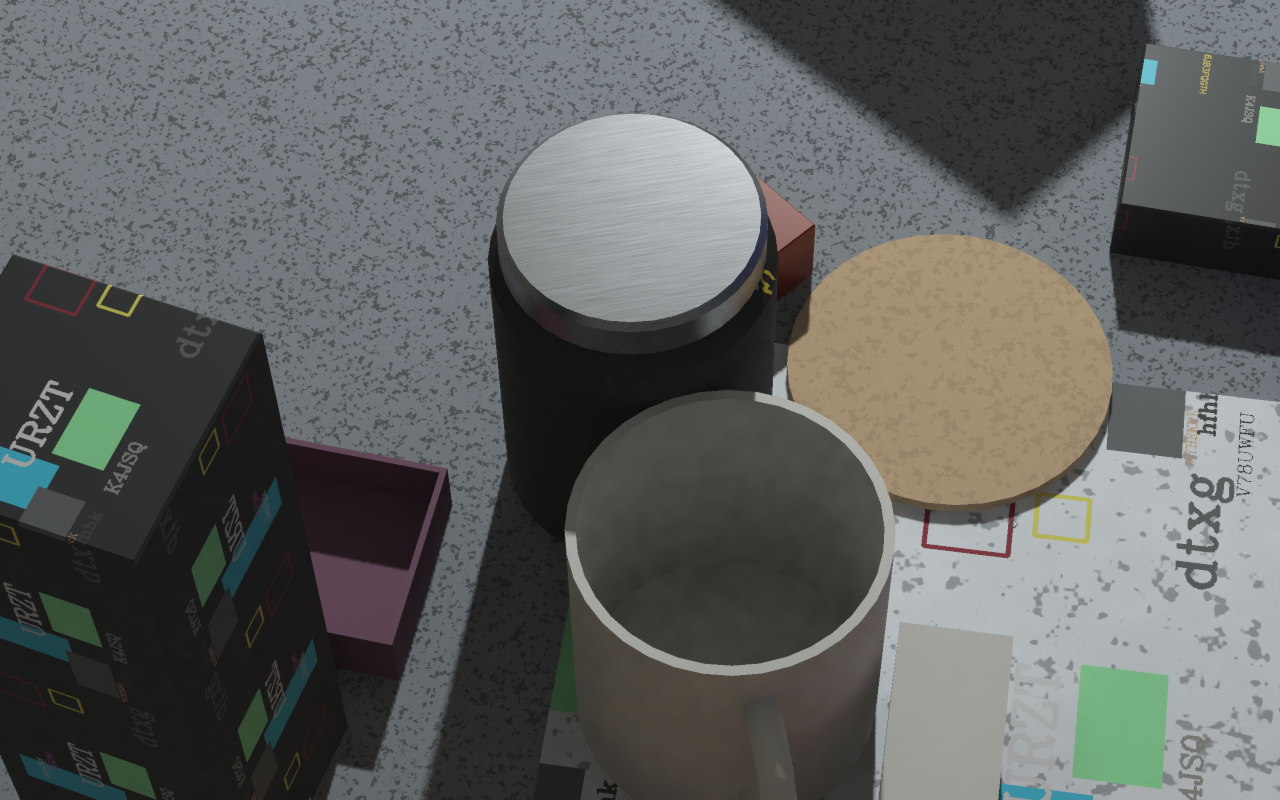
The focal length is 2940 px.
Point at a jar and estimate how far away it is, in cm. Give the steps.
Location: (623, 289)
Opposite edges: (495, 338), (775, 310)
Size in pixels = sqrt((775 - 495)**2 + (338 - 310)**2) = 281 px
True size ~ 8.1 cm
Depth = focal length * true size / size in pixels = 2940 * 8.1 / 281 = 84.7 cm
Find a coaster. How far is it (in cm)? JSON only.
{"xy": [954, 369], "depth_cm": 94.6}
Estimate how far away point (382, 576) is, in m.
0.910
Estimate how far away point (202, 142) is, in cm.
100.7
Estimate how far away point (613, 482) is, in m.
0.839
